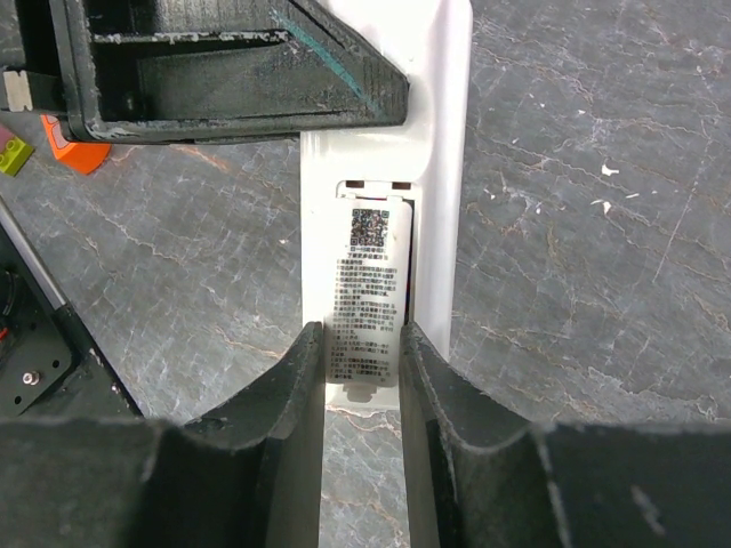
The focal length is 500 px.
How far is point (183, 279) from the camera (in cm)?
37.4
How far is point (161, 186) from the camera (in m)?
0.398
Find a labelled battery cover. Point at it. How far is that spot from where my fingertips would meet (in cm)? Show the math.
Where the fingertips would meet: at (364, 331), depth ≈ 15.0 cm
Labelled battery cover: at (370, 242), depth ≈ 14.0 cm
Forward = object depth - fingertip depth = 14.0 - 15.0 = -1.0 cm
Right of the fingertips ≈ 0.2 cm
Down from the fingertips ≈ -2.6 cm
Total distance = √(forward² + right² + down²) = √((-1.0)² + 0.2² + (-2.6)²) = 2.8 cm
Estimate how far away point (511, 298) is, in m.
0.317
